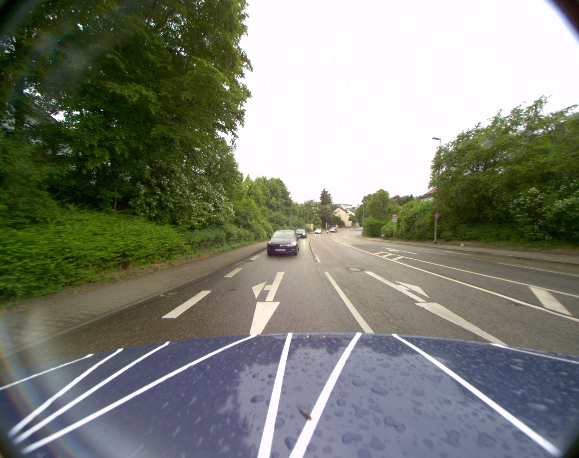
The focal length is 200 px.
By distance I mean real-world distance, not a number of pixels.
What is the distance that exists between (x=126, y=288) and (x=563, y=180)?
2105cm

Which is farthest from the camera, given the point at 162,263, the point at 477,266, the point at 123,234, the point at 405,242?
the point at 405,242

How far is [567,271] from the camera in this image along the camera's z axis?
24.8 ft

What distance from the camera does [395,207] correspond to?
45.2 m

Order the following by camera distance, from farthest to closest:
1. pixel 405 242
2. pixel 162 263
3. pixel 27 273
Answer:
pixel 405 242 > pixel 162 263 > pixel 27 273

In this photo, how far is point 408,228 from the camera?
25019 mm

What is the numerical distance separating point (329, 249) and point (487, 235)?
1191 centimetres

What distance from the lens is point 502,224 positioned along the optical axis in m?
14.3

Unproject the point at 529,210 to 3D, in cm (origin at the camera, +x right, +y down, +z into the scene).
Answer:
(1503, -130, 1279)

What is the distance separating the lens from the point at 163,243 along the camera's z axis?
7.68 m

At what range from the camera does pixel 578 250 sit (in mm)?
10289

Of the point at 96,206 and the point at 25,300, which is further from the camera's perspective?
the point at 96,206

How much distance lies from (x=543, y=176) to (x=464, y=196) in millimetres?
4254

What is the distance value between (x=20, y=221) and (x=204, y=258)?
5841 mm

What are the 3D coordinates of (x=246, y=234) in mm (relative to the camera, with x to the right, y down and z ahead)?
(-3586, 304, 16557)

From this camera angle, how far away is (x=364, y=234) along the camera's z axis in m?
53.1

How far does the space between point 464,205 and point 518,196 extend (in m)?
3.14

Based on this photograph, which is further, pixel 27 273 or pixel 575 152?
pixel 575 152

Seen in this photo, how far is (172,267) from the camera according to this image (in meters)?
7.82

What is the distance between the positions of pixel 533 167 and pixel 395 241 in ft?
46.7

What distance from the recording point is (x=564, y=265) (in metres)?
9.14

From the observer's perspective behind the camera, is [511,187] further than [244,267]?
Yes

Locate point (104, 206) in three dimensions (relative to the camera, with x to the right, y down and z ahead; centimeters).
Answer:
(-728, -96, 795)
